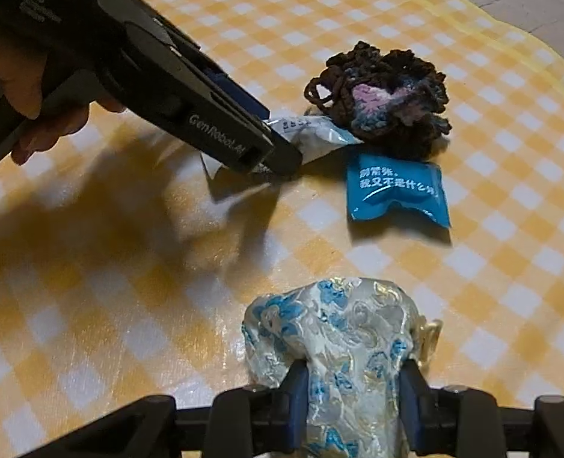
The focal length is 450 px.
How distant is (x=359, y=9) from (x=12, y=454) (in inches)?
17.62

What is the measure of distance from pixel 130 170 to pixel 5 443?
0.571 ft

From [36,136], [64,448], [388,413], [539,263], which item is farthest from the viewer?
[539,263]

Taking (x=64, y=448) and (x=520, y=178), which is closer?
(x=64, y=448)

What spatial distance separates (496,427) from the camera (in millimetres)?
68

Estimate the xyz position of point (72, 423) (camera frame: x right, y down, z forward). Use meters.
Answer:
(-0.100, 0.085, 0.175)

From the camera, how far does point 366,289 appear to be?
0.141 meters

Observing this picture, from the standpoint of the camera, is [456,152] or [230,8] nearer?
[456,152]

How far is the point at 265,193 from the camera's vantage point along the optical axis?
26.2 centimetres

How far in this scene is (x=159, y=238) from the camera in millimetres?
240

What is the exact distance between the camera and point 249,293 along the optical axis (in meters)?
0.224

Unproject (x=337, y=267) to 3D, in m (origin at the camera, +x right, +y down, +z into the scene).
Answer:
(0.029, 0.020, 0.234)

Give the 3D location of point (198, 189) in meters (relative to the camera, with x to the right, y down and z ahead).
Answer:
(-0.050, -0.024, 0.262)

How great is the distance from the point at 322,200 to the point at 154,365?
132 millimetres

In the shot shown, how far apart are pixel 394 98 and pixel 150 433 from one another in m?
0.224

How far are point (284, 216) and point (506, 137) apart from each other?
0.181 meters

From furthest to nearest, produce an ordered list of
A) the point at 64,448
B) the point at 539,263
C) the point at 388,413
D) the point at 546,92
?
the point at 546,92 > the point at 539,263 > the point at 388,413 > the point at 64,448

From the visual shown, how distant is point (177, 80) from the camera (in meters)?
0.147

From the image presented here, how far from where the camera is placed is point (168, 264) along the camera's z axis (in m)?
0.231

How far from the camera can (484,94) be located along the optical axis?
1.084ft

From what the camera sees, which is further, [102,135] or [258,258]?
[102,135]

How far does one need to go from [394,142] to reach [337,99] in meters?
0.045

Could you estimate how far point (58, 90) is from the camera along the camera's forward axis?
0.151m
